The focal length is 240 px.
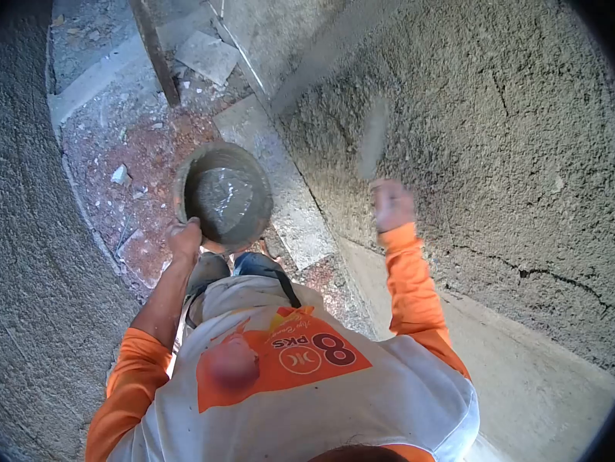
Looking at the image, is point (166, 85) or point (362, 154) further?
point (166, 85)

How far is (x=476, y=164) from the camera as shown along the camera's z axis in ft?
1.064

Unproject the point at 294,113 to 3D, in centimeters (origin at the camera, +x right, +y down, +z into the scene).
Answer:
(-4.5, -45.0, 82.4)

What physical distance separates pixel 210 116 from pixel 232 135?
0.529 feet

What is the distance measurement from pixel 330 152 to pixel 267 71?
0.469 m

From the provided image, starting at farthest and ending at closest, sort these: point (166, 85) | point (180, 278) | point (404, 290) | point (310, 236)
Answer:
point (310, 236)
point (166, 85)
point (404, 290)
point (180, 278)

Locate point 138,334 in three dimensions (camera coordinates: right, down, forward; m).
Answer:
(-0.253, 0.155, 0.264)

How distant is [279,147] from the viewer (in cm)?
112.7

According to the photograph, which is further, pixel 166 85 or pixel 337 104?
pixel 166 85

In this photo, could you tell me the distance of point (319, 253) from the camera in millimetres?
1311

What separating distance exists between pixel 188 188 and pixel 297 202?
2.400 ft

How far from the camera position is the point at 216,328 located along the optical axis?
308 millimetres

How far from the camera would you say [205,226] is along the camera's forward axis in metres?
0.563

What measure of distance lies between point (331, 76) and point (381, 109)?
181 mm

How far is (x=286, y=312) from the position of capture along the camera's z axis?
33.4 centimetres

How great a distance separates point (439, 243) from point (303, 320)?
42.2cm

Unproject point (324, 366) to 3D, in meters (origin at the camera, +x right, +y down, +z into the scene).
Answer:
(0.019, 0.137, 0.211)

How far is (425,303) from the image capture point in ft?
1.172

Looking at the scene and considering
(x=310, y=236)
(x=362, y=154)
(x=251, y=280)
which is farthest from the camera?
(x=310, y=236)

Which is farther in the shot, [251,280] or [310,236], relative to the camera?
[310,236]

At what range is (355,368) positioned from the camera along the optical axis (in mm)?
215

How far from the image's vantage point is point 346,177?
2.600 feet

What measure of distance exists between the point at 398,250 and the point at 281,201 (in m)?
0.902
